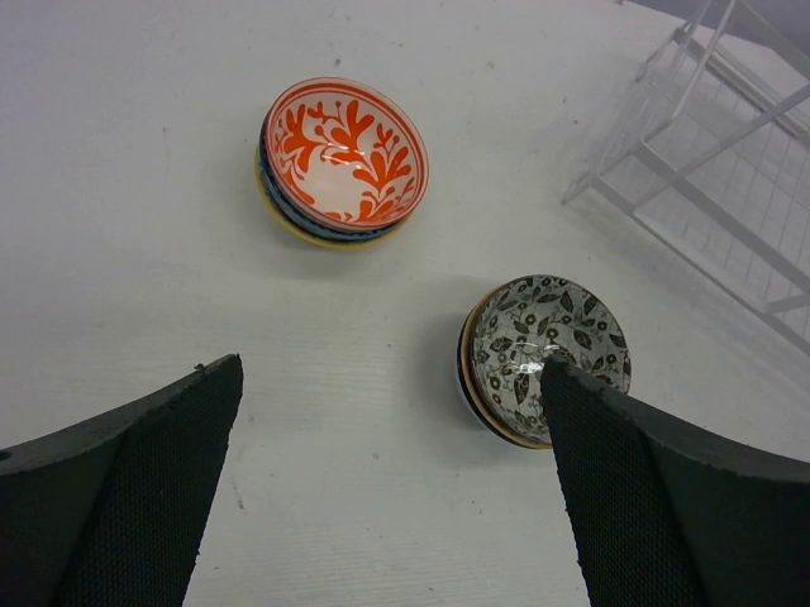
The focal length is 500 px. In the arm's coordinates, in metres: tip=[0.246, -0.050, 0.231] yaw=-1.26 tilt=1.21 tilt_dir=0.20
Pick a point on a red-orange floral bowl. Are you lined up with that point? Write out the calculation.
Red-orange floral bowl: pixel (347, 154)
Going straight down, the gripper lands at: (303, 445)
Error right in the image ≈ 0.012 m
Error up in the image ≈ 0.215 m
Image right, in the arm's axes = (cos(yaw), sin(yaw)) = (cos(-1.26), sin(-1.26)) = (0.306, -0.952)
Image up, in the arm's axes = (-sin(yaw), cos(yaw)) = (0.952, 0.306)
Move = error right × image right + error up × image up = 0.012 × (0.306, -0.952) + 0.215 × (0.952, 0.306) = (0.208, 0.054) m
Target = tip + move = (0.246, -0.050) + (0.208, 0.054) = (0.454, 0.004) m
Distance to move = √(0.208² + 0.054²) = 0.215 m
Lined up (within 0.02 m)? 0.215 ≥ 0.02, so no
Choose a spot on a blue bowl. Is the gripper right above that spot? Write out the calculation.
Blue bowl: pixel (319, 230)
Going straight down, the gripper lands at: (303, 445)
Error right in the image ≈ -0.007 m (measured parallel to the ground, though from here the point appears right of the landing spot)
Error up in the image ≈ 0.133 m
Image right, in the arm's axes = (cos(yaw), sin(yaw)) = (cos(-1.26), sin(-1.26)) = (0.306, -0.952)
Image up, in the arm's axes = (-sin(yaw), cos(yaw)) = (0.952, 0.306)
Move = error right × image right + error up × image up = -0.007 × (0.306, -0.952) + 0.133 × (0.952, 0.306) = (0.124, 0.047) m
Target = tip + move = (0.246, -0.050) + (0.124, 0.047) = (0.370, -0.003) m
Distance to move = √(0.124² + 0.047²) = 0.133 m
Lined up (within 0.02 m)? 0.133 ≥ 0.02, so no
